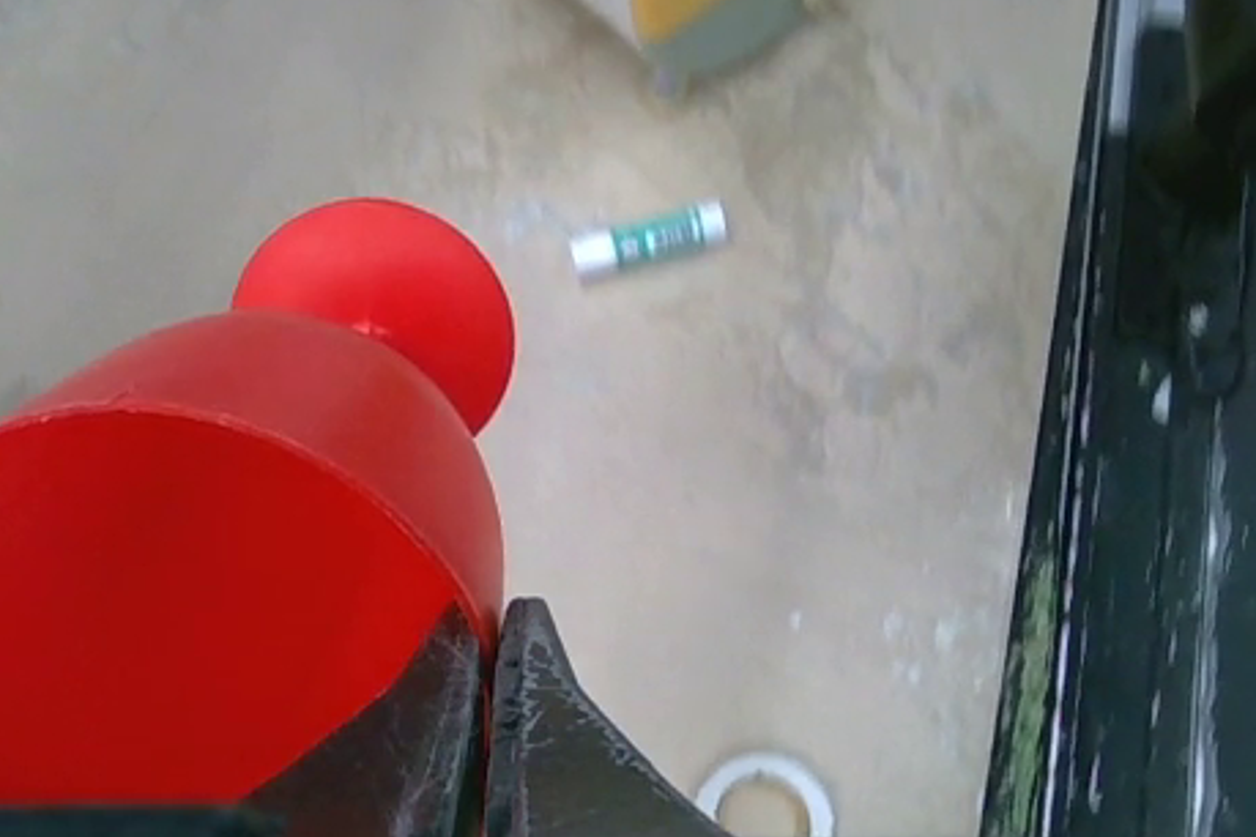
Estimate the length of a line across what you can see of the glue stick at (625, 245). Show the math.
Physical size: about 8.1 cm
Opposite edges: (573, 260), (723, 220)
Size in the image = sqrt((723 - 573)^2 + (260 - 220)^2) = 155 px
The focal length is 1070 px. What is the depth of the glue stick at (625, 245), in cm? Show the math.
Distance from the camera = focal length * physical size / size in the image = 1070 * 8.1 / 155 = 55.9 cm
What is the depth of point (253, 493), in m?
0.183
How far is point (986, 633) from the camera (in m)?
0.497
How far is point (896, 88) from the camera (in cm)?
59.5
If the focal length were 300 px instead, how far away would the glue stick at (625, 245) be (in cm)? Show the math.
Distance from the camera = focal length * physical size / size in the image = 300 * 8.1 / 155 = 15.7 cm
